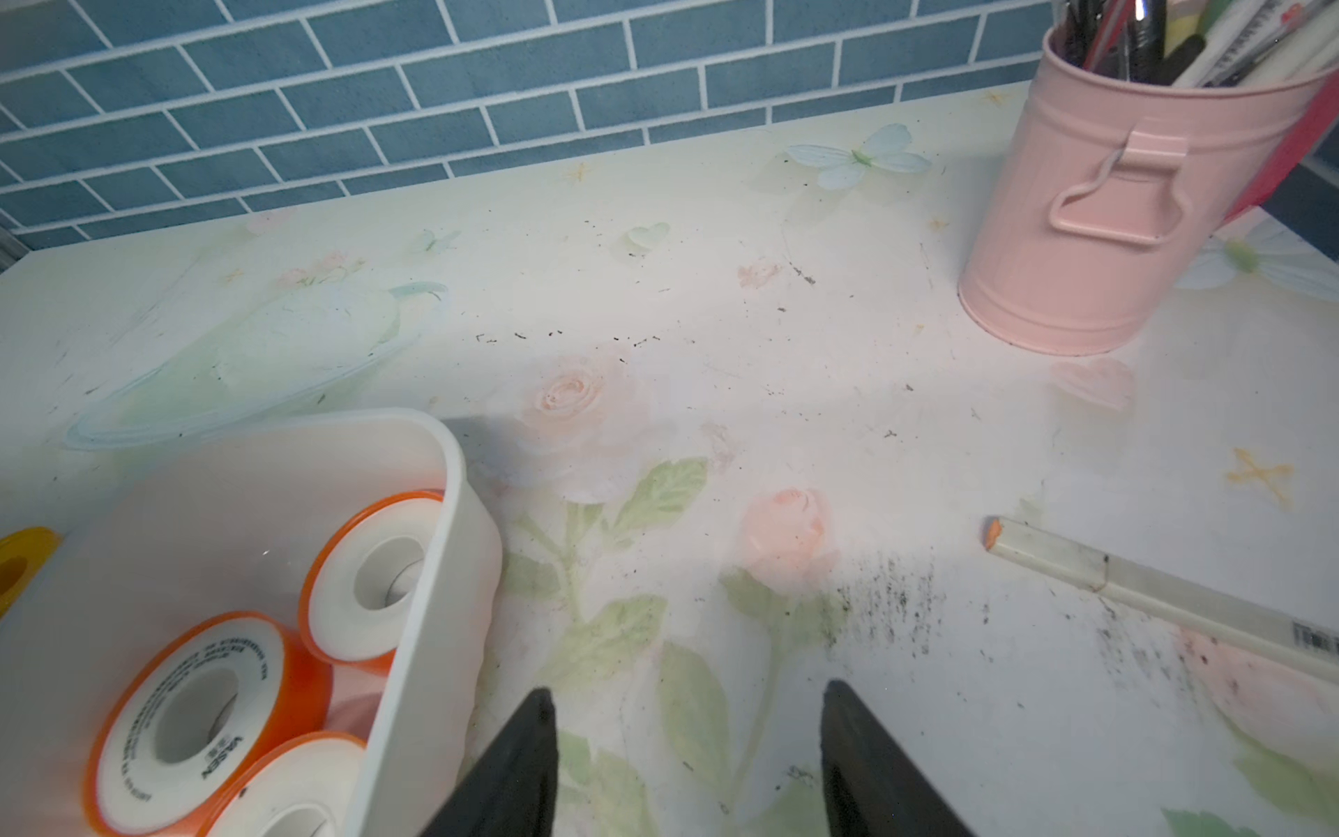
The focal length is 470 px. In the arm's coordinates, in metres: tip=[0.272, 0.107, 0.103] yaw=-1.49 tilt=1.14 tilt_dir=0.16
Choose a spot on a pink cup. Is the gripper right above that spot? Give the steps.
Pink cup: at (1132, 164)
Spot straight below the gripper: (723, 762)
Offset right in the picture ≈ 0.174 m
Offset up in the picture ≈ 0.169 m
Picture right, in the arm's axes = (cos(yaw), sin(yaw)) = (cos(-1.49), sin(-1.49)) = (0.081, -0.997)
Picture up, in the arm's axes = (-sin(yaw), cos(yaw)) = (0.997, 0.081)
Move = offset right · picture right + offset up · picture up = 0.174 · (0.081, -0.997) + 0.169 · (0.997, 0.081) = (0.183, -0.160) m
New position = tip + move = (0.272, 0.107) + (0.183, -0.160) = (0.455, -0.053) m
Length of the move = √(0.183² + (-0.160)²) = 0.243 m
Lined up (within 0.02 m)? 0.243 ≥ 0.02, so no
